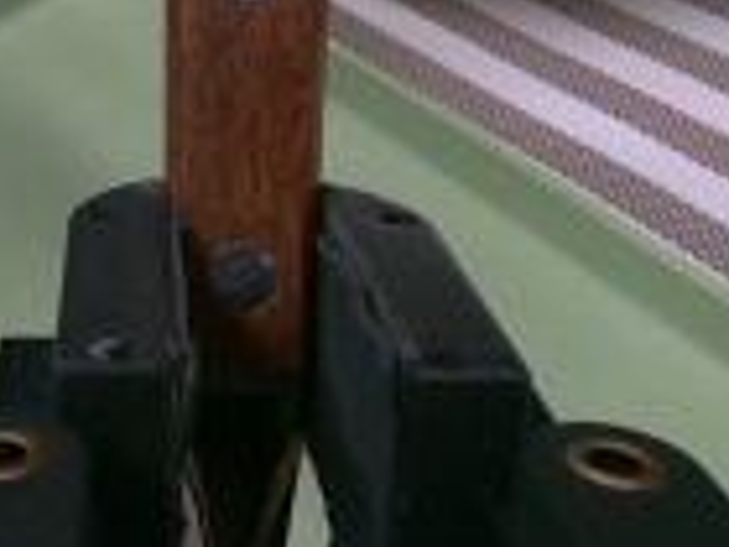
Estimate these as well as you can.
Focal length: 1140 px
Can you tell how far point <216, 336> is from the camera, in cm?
Around 8.9 cm.
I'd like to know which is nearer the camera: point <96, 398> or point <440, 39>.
Point <96, 398>.
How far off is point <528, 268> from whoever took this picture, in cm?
Around 25.0 cm.
